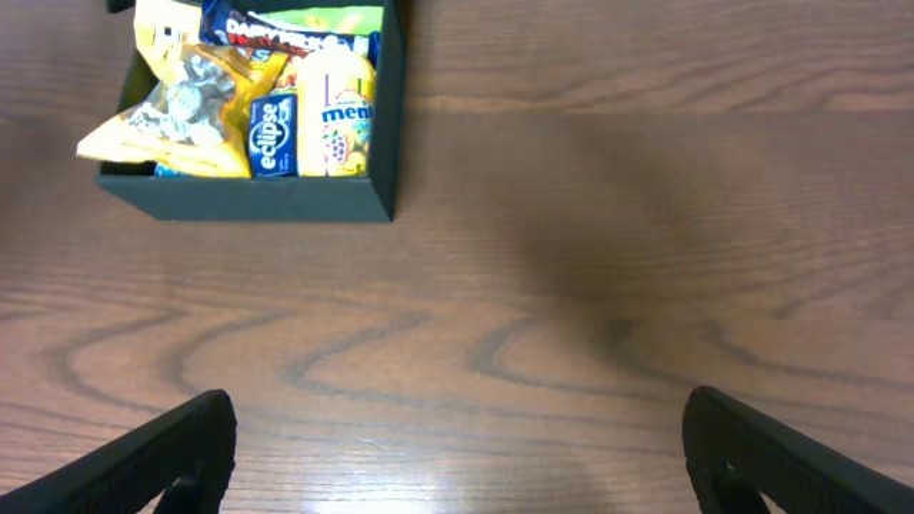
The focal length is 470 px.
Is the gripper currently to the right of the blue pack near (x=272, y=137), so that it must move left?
Yes

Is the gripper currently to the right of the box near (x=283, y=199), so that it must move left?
Yes

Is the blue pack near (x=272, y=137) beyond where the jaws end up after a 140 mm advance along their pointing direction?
Yes

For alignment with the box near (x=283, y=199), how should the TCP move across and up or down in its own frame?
Left: 12.7 cm, then down: 3.3 cm

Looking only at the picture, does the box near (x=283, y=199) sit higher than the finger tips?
Yes

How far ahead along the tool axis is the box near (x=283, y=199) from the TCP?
Around 25.5 cm

